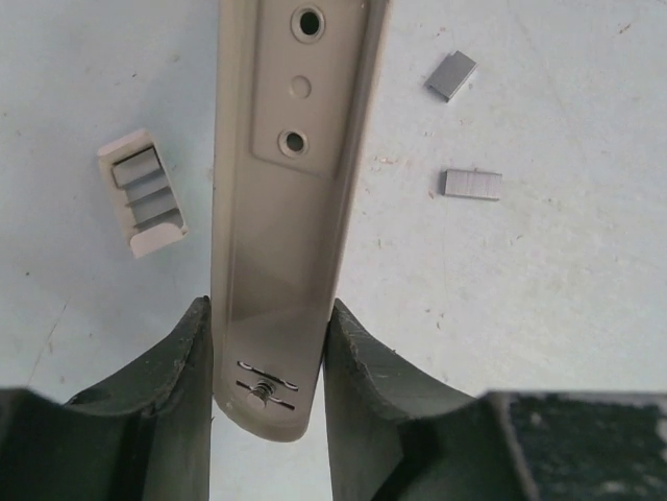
The camera's distance to the stapler at (281, 209) comes out to 11.2 cm.
Taken left-right from the claw, the stapler at (281, 209) is located 0.3 cm to the right.
